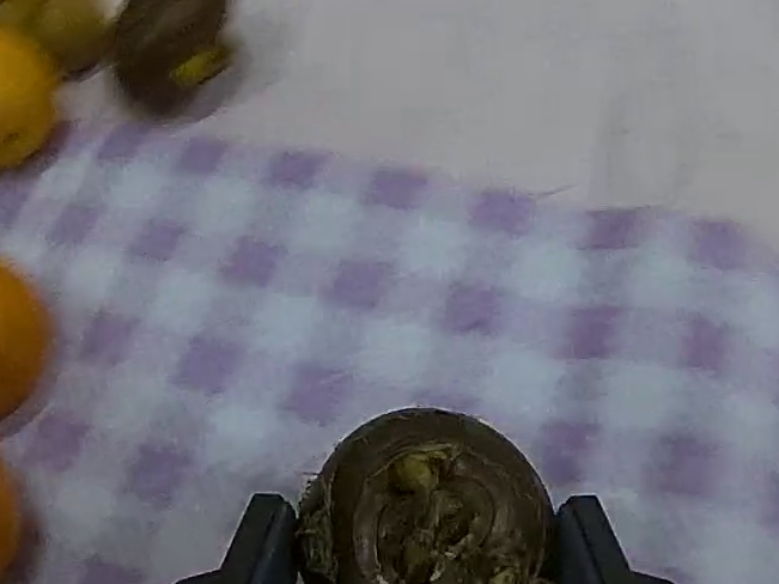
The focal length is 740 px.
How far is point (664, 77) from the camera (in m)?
0.182
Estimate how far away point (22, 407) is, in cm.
14.9
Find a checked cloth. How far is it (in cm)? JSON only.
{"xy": [667, 352], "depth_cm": 14.3}
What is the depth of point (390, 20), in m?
0.196
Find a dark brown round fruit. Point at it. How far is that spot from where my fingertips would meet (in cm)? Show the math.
Where the fingertips would meet: pixel (428, 529), depth ≈ 12.9 cm
Dark brown round fruit: pixel (427, 542), depth ≈ 10.0 cm
Forward = object depth − fingertip depth = 10.0 − 12.9 = -2.9 cm
Right of the fingertips ≈ 0.0 cm
Down from the fingertips ≈ -0.6 cm
Total distance = √(forward² + right² + down²) = √((-2.9)² + 0.0² + (-0.6)²) = 3.0 cm
